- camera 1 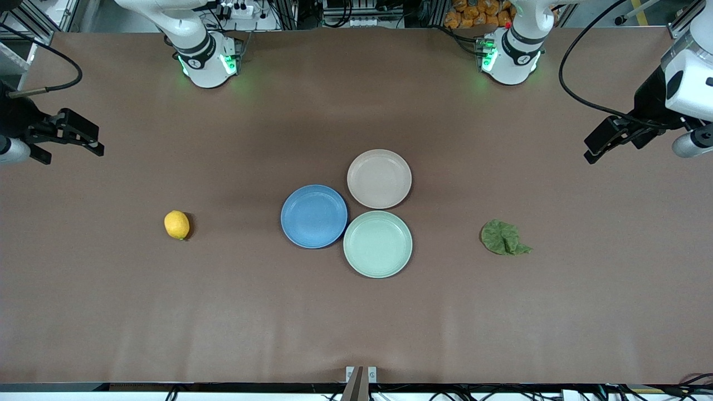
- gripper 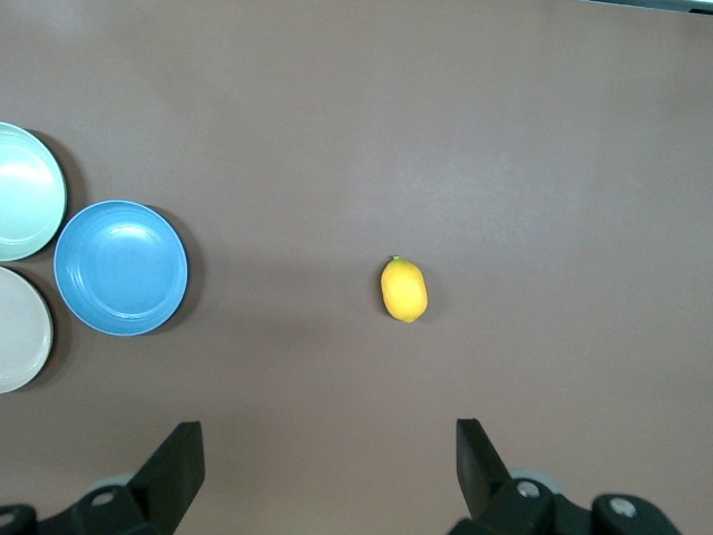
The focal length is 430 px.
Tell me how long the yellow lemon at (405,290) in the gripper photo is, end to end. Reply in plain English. In the real world, the longest dimension of the yellow lemon at (405,290) in the gripper photo is about 9.0 centimeters.
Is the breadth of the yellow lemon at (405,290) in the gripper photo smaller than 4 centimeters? nope
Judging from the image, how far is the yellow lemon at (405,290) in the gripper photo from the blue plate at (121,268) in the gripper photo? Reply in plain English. Going straight from the yellow lemon at (405,290) in the gripper photo to the blue plate at (121,268) in the gripper photo covers 41.8 centimeters.
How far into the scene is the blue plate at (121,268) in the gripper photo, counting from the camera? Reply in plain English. The blue plate at (121,268) in the gripper photo is at a depth of 63.3 centimeters.
